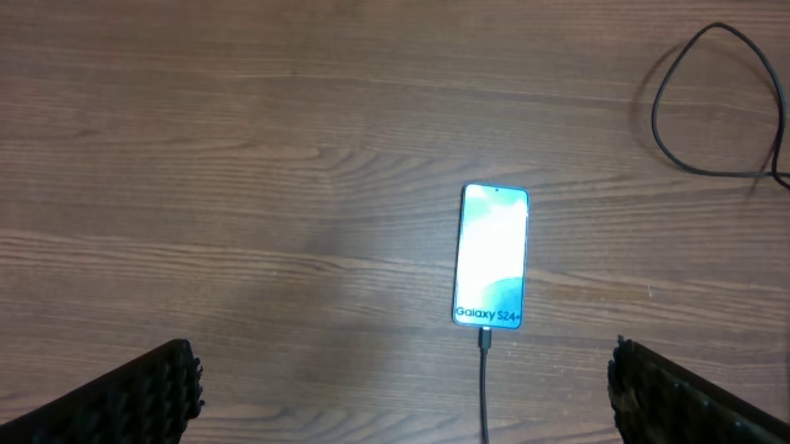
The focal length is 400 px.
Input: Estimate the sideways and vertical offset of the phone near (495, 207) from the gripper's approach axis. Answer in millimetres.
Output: 112 to the right, 112 down
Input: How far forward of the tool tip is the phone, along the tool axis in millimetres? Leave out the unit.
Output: 344
